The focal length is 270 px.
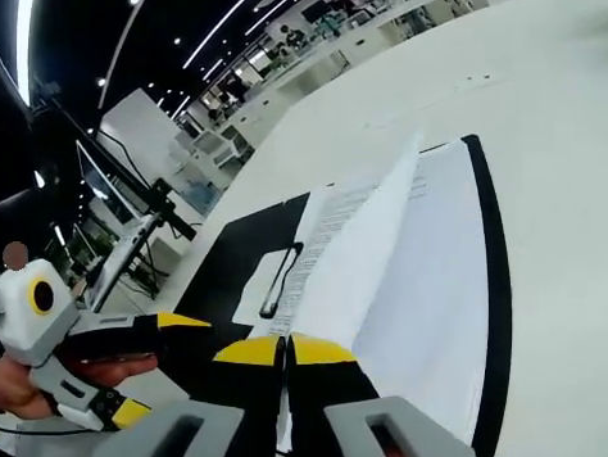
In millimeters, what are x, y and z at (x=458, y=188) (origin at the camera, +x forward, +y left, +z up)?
(212, -138, 34)

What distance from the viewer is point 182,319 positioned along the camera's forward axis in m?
0.206

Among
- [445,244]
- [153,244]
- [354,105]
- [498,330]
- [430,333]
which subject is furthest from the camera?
[153,244]

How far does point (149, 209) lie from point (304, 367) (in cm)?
72.0

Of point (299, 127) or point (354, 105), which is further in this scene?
point (299, 127)

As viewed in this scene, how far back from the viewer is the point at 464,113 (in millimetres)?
279

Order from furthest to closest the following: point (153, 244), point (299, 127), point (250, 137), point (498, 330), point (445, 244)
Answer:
point (250, 137) > point (153, 244) > point (299, 127) > point (445, 244) > point (498, 330)

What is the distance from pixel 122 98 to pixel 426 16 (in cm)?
552.9

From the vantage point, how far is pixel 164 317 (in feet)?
0.666

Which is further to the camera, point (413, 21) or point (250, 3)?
point (250, 3)

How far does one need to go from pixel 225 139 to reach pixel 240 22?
3.578 meters

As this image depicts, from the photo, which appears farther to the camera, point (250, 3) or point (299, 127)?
point (250, 3)

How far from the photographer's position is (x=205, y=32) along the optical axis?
13.120 ft

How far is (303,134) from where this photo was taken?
66.0cm

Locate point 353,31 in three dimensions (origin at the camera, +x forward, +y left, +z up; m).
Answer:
(2.225, -0.559, 2.008)

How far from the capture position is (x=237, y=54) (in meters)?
4.857

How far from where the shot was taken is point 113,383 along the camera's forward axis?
16.5 centimetres

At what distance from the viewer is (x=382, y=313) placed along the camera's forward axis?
0.183 meters

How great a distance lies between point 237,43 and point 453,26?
5.681 m

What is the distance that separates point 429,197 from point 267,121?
8.716ft

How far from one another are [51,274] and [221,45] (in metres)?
6.113

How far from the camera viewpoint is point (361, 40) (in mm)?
1781

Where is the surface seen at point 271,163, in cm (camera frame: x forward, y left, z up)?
(65.8, 8.0, 16.1)
